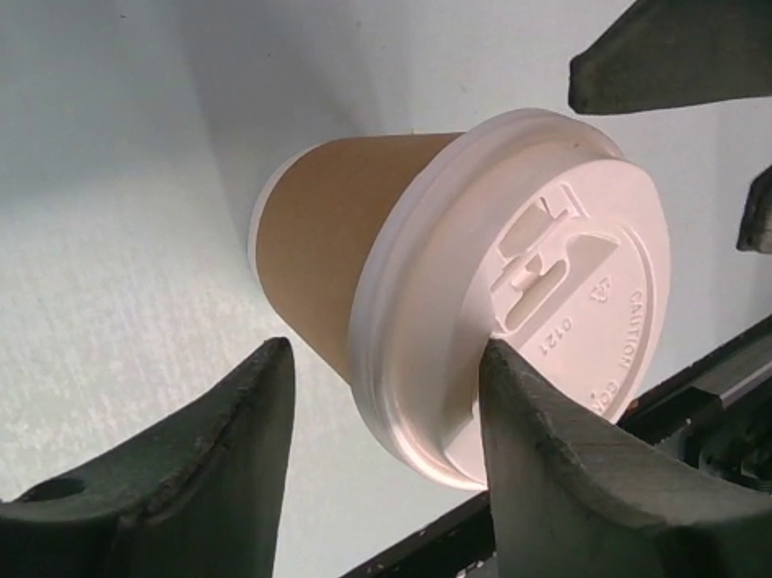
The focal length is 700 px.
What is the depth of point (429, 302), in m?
0.134
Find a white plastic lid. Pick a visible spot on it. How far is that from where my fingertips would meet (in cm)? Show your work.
Where the fingertips would meet: at (384, 354), depth ≈ 14.9 cm
White plastic lid: at (518, 256), depth ≈ 14.0 cm
Ahead = object depth - fingertip depth = 14.0 - 14.9 = -0.9 cm
Right of the fingertips ≈ 2.7 cm
Down from the fingertips ≈ -2.1 cm
Total distance = √(ahead² + right² + down²) = √((-0.9)² + 2.7² + (-2.1)²) = 3.5 cm
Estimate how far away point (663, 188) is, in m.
0.332
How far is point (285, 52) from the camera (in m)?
0.211
